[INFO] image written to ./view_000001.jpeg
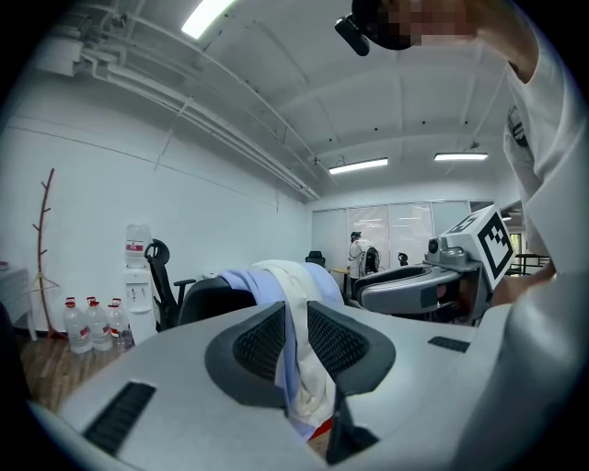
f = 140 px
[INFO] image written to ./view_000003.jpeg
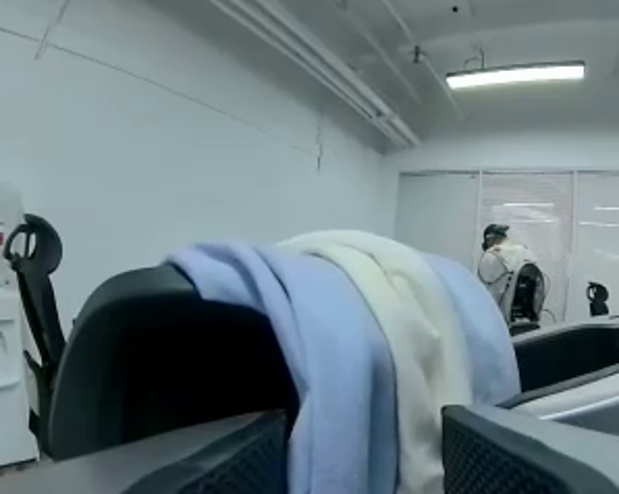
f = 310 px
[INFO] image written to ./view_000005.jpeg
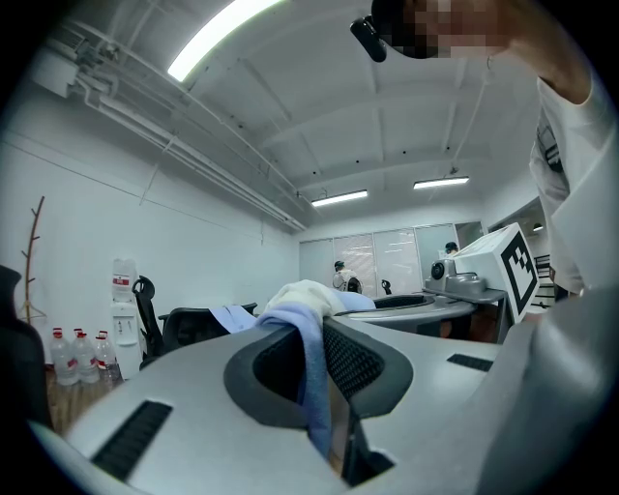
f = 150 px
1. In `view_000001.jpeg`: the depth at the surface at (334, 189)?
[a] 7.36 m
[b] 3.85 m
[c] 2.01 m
b
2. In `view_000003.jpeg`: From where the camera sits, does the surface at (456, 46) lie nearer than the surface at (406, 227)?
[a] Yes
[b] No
a
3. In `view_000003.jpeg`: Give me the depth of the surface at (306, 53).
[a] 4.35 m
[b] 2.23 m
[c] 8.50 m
b
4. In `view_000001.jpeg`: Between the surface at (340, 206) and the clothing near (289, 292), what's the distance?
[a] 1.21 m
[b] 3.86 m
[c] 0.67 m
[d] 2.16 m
b
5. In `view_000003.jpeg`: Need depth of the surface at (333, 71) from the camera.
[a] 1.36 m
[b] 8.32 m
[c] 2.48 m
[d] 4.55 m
c
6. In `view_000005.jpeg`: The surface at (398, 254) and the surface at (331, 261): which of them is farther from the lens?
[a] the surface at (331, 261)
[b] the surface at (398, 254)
a
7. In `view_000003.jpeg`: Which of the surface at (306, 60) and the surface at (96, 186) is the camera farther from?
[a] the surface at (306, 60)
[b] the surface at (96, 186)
a
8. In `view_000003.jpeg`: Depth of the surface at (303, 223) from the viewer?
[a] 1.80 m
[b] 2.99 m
b
